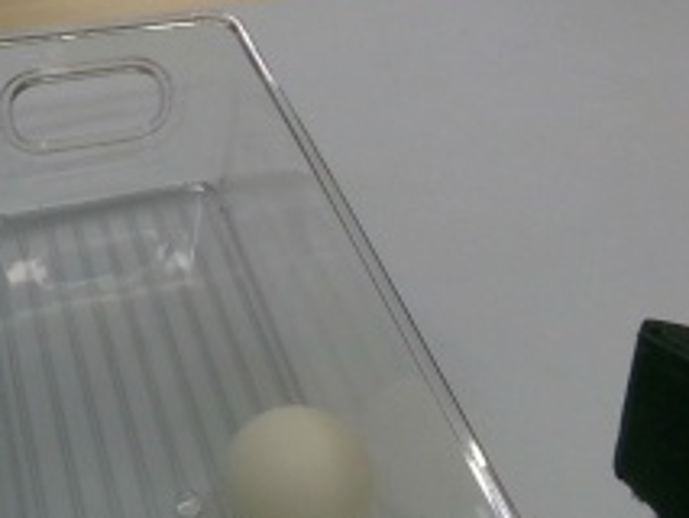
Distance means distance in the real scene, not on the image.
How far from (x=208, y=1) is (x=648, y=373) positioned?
14.35 inches

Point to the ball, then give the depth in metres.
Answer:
(295, 484), 0.171 metres

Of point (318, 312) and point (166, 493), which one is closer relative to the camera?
point (166, 493)

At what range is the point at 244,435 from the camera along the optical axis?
177mm

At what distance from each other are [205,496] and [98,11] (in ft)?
0.926

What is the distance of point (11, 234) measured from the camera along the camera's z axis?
241 millimetres

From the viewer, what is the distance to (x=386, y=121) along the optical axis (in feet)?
1.057

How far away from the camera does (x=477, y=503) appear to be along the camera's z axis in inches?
8.59

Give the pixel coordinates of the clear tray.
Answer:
[76, 163]

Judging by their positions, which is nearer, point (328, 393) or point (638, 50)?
point (328, 393)

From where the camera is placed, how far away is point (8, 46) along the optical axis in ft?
0.649

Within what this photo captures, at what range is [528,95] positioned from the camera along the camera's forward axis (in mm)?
354

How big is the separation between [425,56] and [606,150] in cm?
9.4

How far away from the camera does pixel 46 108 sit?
0.285 meters

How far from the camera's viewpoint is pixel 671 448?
8.0 cm

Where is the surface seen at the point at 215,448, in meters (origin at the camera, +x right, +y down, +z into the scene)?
(-0.040, 0.058, 0.209)

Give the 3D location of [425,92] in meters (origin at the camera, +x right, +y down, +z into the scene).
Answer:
(0.035, -0.076, 0.340)

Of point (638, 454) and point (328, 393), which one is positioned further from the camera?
point (328, 393)

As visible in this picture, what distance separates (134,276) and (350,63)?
0.161m
